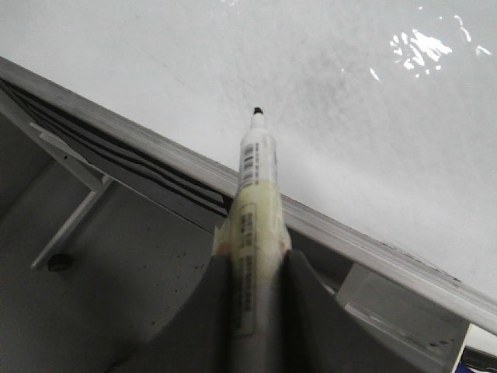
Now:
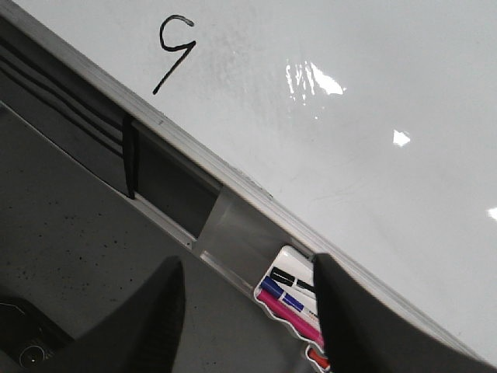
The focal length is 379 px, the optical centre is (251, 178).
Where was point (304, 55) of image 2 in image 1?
[474, 41]
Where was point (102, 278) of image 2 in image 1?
hidden
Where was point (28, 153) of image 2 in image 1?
[151, 209]
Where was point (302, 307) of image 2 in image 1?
out of view
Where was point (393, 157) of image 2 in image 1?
out of view
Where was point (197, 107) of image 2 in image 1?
[304, 165]
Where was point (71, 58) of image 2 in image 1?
[137, 138]
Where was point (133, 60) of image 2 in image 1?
[205, 121]
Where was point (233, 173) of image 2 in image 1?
[381, 251]
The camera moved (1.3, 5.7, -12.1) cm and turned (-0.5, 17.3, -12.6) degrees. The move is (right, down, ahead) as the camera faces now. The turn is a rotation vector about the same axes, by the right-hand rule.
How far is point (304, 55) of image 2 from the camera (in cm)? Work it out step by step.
Same point in image 1: (474, 41)
Lens distortion: small
With the camera's turn undone = (474, 41) rotated by (0.5, -17.3, 12.6) degrees = (362, 89)
Disparity in x = 362 − 304 = 58 px
Pixels from centre = 362 − 251 = 111 px
Depth = (focal length × move right − pixels from centre × move ahead) / disparity = (379 × 1.3 − 111 × (-12.1)) / 58 = (492.7 − (-1343.1)) / 58 = 1835.8 / 58 = 31.7 cm
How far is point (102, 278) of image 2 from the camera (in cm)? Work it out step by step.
Same point in image 1: hidden, so can't triangulate
Depth ≈ 108.3 cm
